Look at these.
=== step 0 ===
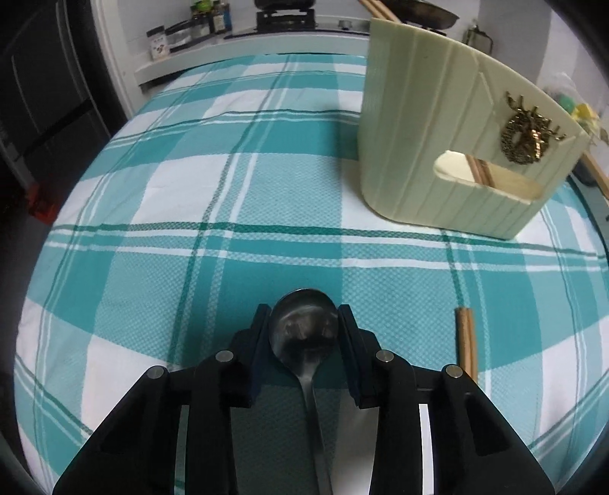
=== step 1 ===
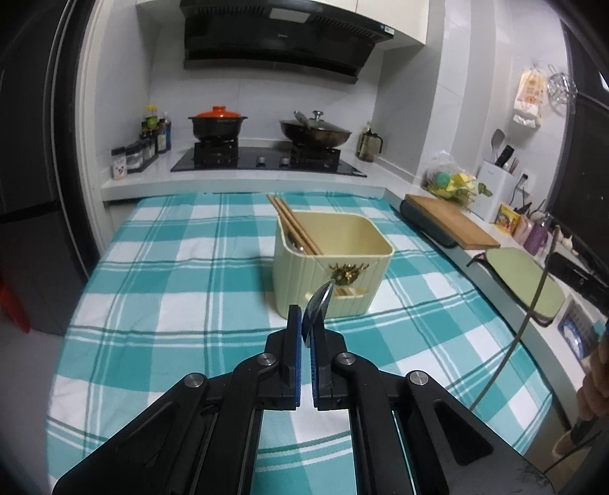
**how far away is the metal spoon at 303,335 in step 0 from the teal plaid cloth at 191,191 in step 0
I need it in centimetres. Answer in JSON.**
{"answer_cm": 15}

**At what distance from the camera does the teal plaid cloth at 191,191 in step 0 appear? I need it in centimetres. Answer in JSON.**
{"answer_cm": 17}

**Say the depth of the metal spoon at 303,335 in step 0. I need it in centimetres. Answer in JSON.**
{"answer_cm": 10}

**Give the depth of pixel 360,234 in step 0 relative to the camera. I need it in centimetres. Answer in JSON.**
{"answer_cm": 15}

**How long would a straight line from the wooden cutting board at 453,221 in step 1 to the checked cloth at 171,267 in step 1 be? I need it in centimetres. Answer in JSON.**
{"answer_cm": 75}

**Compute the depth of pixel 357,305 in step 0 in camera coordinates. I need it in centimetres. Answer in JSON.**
{"answer_cm": 13}

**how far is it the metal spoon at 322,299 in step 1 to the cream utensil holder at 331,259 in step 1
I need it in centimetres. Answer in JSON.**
{"answer_cm": 17}

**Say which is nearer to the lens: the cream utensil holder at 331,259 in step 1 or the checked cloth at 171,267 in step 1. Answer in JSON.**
{"answer": "cream utensil holder"}

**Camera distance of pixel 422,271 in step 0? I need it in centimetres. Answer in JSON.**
{"answer_cm": 13}

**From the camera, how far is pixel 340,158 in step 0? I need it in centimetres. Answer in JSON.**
{"answer_cm": 19}

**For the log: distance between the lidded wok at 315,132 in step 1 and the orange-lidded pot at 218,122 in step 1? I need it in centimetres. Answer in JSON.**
{"answer_cm": 38}

